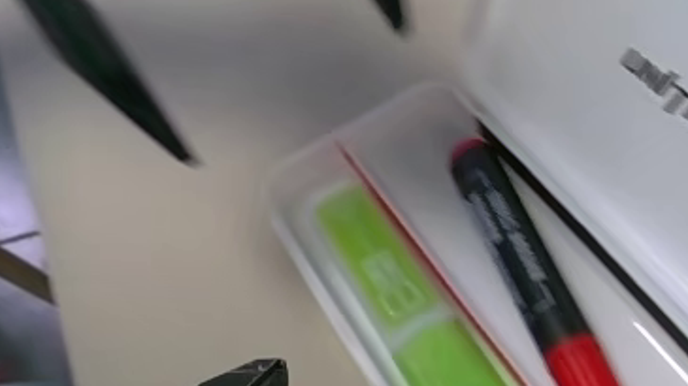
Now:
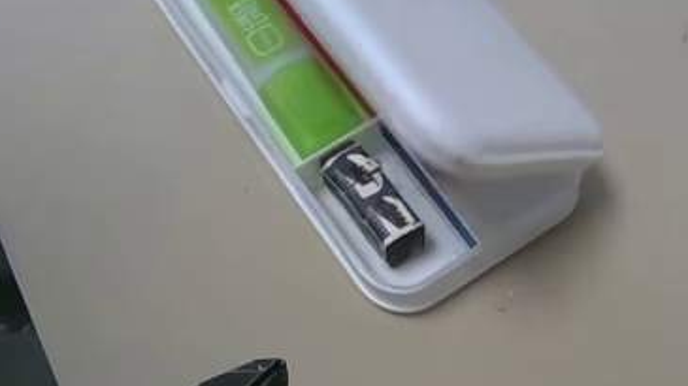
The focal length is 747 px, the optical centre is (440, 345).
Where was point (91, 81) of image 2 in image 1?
[219, 344]
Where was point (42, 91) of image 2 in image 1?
[169, 355]
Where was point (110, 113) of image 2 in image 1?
hidden
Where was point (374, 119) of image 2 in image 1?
out of view
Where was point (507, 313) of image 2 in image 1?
out of view
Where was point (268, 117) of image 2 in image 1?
out of view
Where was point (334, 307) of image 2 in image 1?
out of view
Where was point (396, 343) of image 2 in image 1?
out of view
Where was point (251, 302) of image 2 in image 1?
out of view
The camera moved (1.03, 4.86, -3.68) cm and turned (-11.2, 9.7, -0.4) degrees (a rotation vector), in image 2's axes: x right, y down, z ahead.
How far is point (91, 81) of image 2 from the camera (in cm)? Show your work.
In image 1: (219, 344)
Lens distortion: small
Without the rotation = (219, 344) rotated by (11.2, -9.7, 0.4) degrees = (67, 188)
Disparity in y = 188 − 81 = 107 px
Pixels from centre = 188 − 345 = -157 px
Depth = (focal length × move down − pixels from centre × move ahead) / disparity = (747 × 4.86 − (-157) × (-3.68)) / 107 = (3630.42 − 577.76) / 107 = 3052.66 / 107 = 28.5 cm
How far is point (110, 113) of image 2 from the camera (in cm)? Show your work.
In image 1: hidden, so can't triangulate
Depth by eye ≈ 27.2 cm
